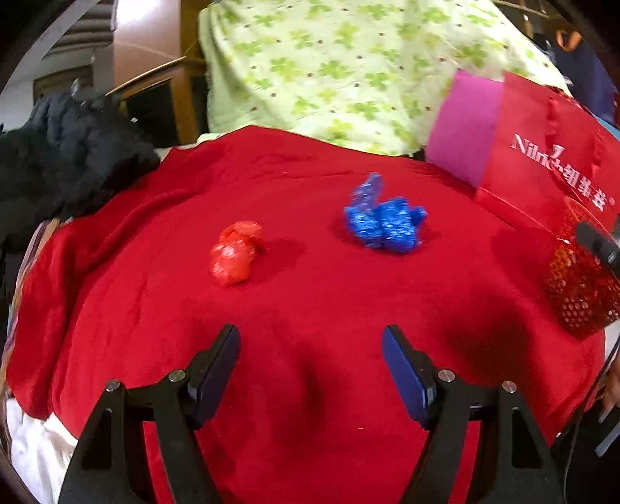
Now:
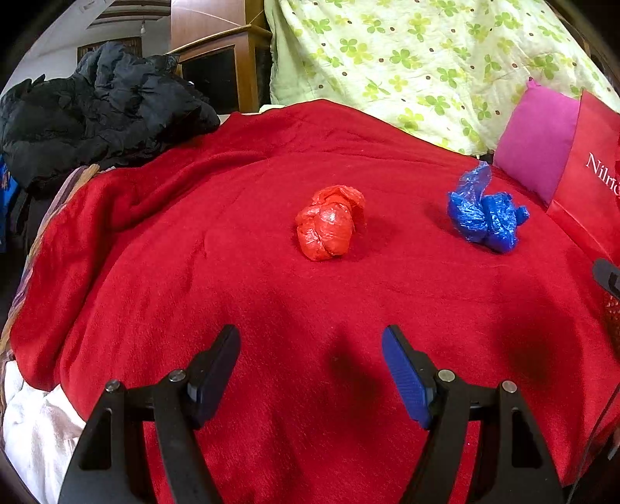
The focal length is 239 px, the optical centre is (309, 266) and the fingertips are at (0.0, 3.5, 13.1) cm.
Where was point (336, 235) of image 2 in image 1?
[235, 265]
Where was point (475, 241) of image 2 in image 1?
[375, 247]
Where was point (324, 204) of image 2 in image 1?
[226, 240]
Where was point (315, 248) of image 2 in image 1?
[221, 278]
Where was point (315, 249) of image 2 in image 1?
[222, 278]
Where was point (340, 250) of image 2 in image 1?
[240, 277]
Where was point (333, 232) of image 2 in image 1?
[233, 263]
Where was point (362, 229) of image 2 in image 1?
[267, 252]
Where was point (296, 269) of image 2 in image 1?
[212, 296]
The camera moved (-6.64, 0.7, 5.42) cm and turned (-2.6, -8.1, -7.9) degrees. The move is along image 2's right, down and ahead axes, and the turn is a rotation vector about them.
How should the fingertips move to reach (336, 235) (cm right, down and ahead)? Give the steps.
Same point in image 1: (235, 265)
Lens distortion: small
Corrected for the turn = (235, 265) rotated by (2.6, 8.1, 7.9) degrees = (272, 247)
Parallax in x = 272 - 336 = -64 px
Pixels from centre = 272 - 309 = -37 px
Depth = (focal length * move right - pixels from centre * move ahead) / parallax = (239 * (-6.64) - (-37) * 5.42) / (-64) = (-1586.96 - (-200.54)) / (-64) = -1386.42 / (-64) = 21.7 cm
Right of the camera = (x - centre x) * depth / focal length = (336 - 309) * 21.7 / 239 = 2.5 cm
Down from the camera = (y - centre y) * depth / focal length = (235 - 266) * 21.7 / 239 = -2.8 cm
From the fingertips = (right, down, depth) - fingertips = (2.5, -2.8, 21.7) - (0.0, 3.5, 13.1) = (2.5, -6.3, 8.6) cm
Is that point where the fingertips would close? no
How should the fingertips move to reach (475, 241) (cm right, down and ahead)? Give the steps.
Same point in image 1: (375, 247)
Lens distortion: too large to triangulate
Depth: about 23.8 cm
Right of the camera: about 20.1 cm
Down from the camera: about -3.0 cm
From the fingertips = (right, down, depth) - fingertips = (20.1, -3.0, 23.8) - (0.0, 3.5, 13.1) = (20.1, -6.5, 10.7) cm
Is that point where the fingertips would close? no
